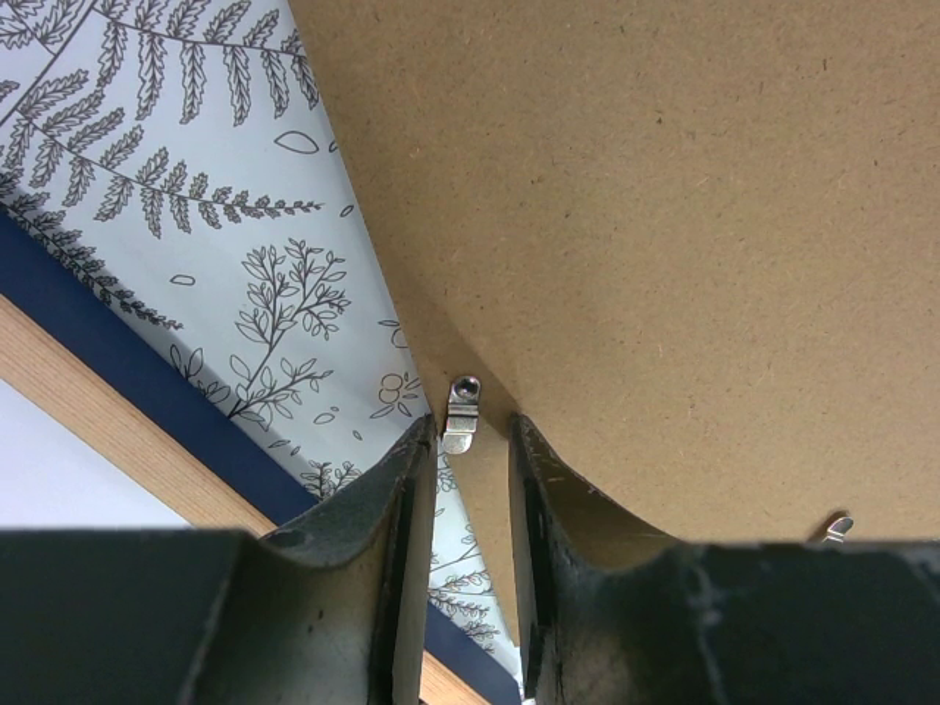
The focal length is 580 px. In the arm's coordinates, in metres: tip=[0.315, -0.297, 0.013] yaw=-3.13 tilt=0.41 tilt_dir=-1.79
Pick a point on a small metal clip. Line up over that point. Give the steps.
Small metal clip: pixel (463, 416)
Where the gripper would land: (470, 430)
Gap right in the picture ≈ -0.002 m
Gap up in the picture ≈ 0.004 m
Picture right, in the arm's axes = (cos(yaw), sin(yaw)) = (cos(-3.13), sin(-3.13)) = (-1.000, -0.012)
Picture up, in the arm's axes = (-sin(yaw), cos(yaw)) = (0.012, -1.000)
Move = gap right × picture right + gap up × picture up = -0.002 × (-1.000, -0.012) + 0.004 × (0.012, -1.000) = (0.002, -0.004) m
New position = tip + move = (0.315, -0.297) + (0.002, -0.004) = (0.317, -0.301) m
Length of the move = √(0.002² + (-0.004)²) = 0.004 m
Lined up already (within 0.02 m)? 0.004 < 0.02, so yes
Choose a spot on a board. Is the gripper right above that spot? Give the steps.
Board: pixel (661, 221)
Where the gripper would land: (470, 430)
Gap right in the picture ≈ 0.043 m
Gap up in the picture ≈ 0.054 m
Picture right, in the arm's axes = (cos(yaw), sin(yaw)) = (cos(-3.13), sin(-3.13)) = (-1.000, -0.012)
Picture up, in the arm's axes = (-sin(yaw), cos(yaw)) = (0.012, -1.000)
Move = gap right × picture right + gap up × picture up = 0.043 × (-1.000, -0.012) + 0.054 × (0.012, -1.000) = (-0.042, -0.055) m
New position = tip + move = (0.315, -0.297) + (-0.042, -0.055) = (0.273, -0.352) m
Length of the move = √((-0.042)² + (-0.055)²) = 0.069 m
Lined up (within 0.02 m)? 0.069 ≥ 0.02, so no
